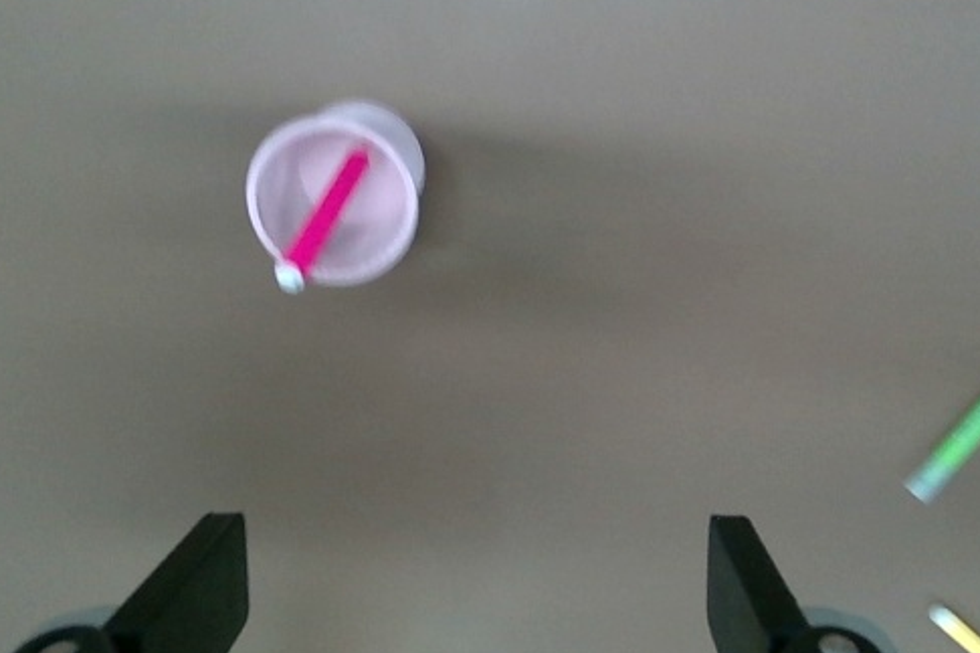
left-right and up-down from the gripper axis to the pink marker (cm; use signs: + is left and up) = (+11.6, +2.5)
end effector to the pink marker axial (cm) = 25.9
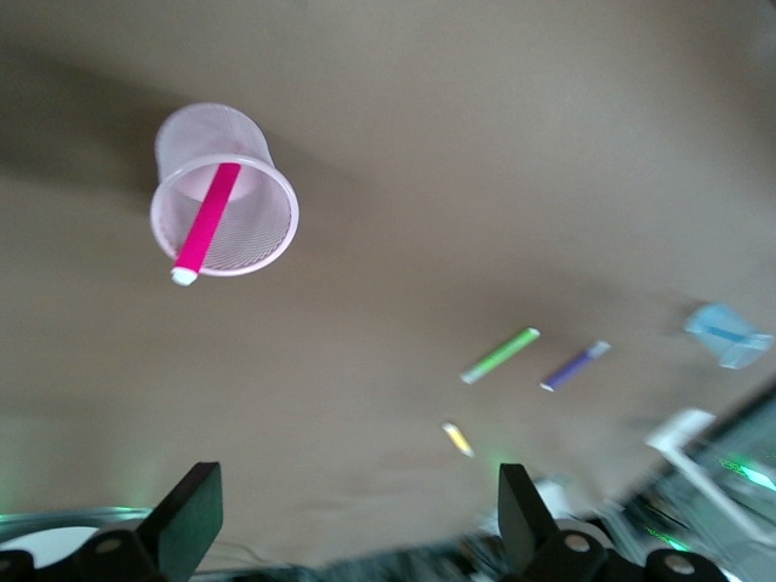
left-right and up-down from the gripper axis to the pink marker (cm; positive means left and up) = (+11.9, +7.2)
end effector to the pink marker axial (cm) = 14.0
